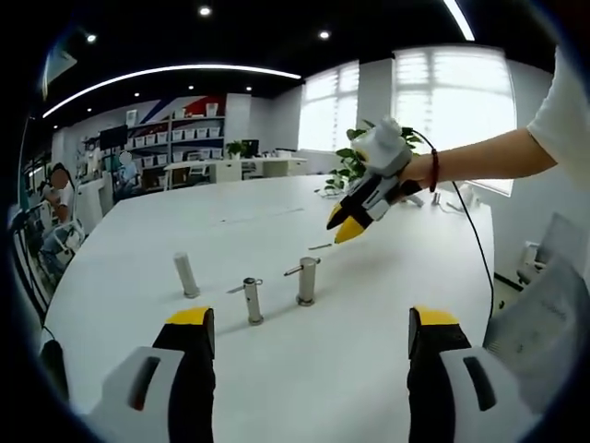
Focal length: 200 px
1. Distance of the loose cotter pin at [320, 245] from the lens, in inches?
Approx. 16.0 in.
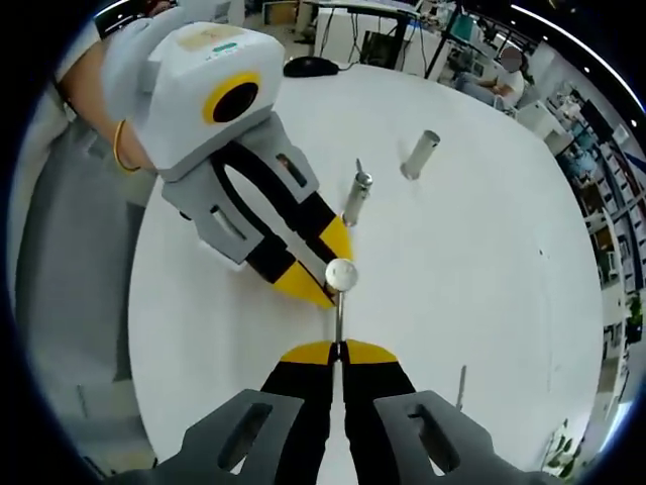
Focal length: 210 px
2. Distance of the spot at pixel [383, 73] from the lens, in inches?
Approx. 14.4 in.
